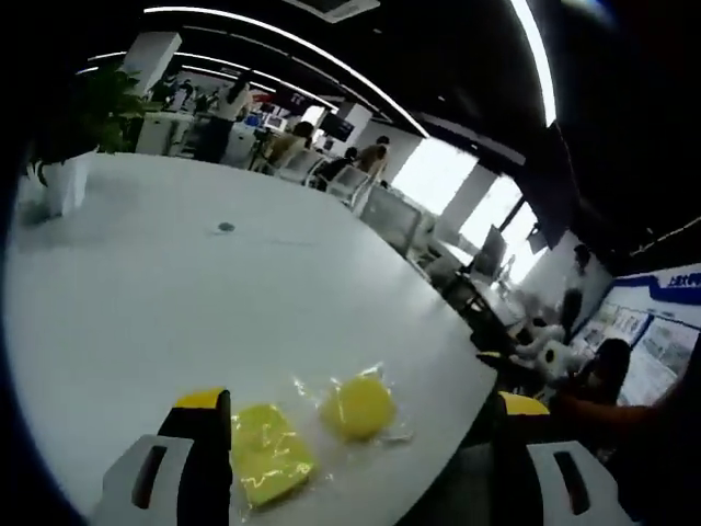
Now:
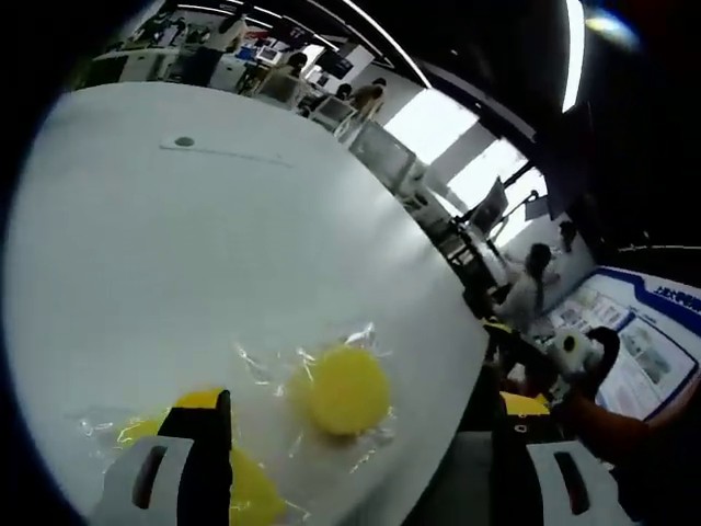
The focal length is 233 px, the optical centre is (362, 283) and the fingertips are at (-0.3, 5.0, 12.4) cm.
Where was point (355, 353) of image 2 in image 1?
[365, 379]
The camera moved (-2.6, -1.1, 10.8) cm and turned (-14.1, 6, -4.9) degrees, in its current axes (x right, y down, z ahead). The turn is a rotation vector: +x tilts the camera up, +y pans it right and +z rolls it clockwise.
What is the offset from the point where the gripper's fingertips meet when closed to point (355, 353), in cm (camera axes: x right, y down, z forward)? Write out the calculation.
Match in image 1: (365, 379)
Lens distortion: too large to triangulate
Depth ≈ 18.8 cm
Right of the camera ≈ -0.6 cm
Down from the camera ≈ 5.8 cm
From the fingertips = (right, down, depth) - fingertips = (-0.6, 5.8, 18.8) - (-0.3, 5.0, 12.4) = (-0.3, 0.8, 6.4) cm
Between the fingers? no
